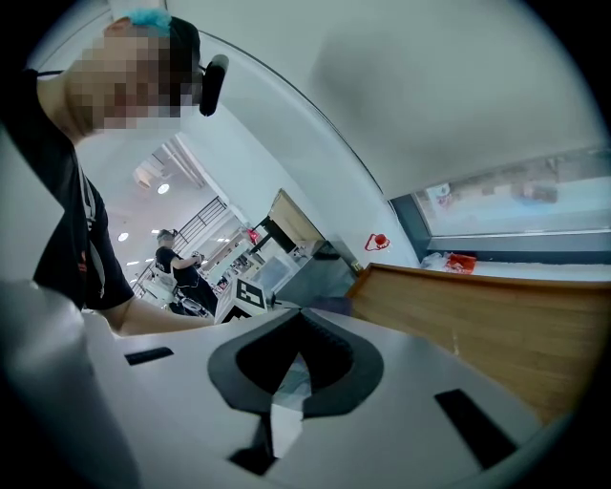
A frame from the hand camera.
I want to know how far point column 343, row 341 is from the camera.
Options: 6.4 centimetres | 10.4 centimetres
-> 6.4 centimetres
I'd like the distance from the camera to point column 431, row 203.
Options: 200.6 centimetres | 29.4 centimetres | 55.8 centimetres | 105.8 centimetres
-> 55.8 centimetres
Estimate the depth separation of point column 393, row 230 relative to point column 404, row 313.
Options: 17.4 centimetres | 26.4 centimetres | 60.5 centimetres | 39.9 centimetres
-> 26.4 centimetres
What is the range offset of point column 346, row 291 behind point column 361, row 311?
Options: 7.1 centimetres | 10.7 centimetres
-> 10.7 centimetres
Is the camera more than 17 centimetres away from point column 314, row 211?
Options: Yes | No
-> Yes
